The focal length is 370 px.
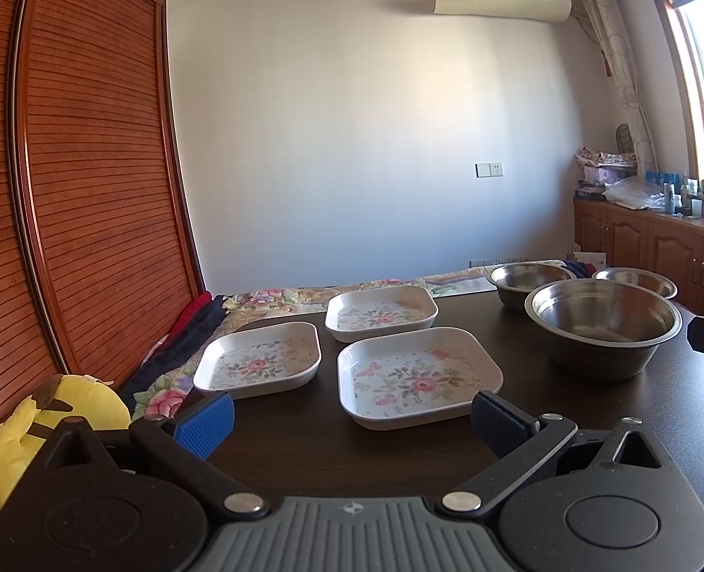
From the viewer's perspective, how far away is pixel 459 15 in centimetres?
174.4

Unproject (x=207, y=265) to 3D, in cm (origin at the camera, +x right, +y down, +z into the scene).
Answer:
(-95.2, -14.4, 230.6)

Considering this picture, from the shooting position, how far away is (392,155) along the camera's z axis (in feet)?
6.727

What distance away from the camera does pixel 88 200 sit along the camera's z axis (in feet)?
2.489

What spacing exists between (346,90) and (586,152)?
4.958 ft

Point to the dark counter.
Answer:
(624, 412)

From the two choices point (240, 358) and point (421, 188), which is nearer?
point (240, 358)

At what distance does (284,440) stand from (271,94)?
2.174 metres

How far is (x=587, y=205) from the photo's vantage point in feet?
6.091

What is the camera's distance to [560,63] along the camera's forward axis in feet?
5.796

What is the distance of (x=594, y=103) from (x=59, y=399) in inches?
112.51

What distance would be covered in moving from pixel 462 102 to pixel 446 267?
1.020 metres

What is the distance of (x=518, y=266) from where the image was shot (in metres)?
0.499

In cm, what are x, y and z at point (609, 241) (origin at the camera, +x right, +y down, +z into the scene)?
(142.3, -27.0, 167.3)

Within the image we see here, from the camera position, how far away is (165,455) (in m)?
0.072

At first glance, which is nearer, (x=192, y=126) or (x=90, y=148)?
(x=90, y=148)

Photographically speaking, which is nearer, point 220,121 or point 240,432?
point 240,432

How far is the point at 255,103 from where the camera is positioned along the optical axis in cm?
200.2
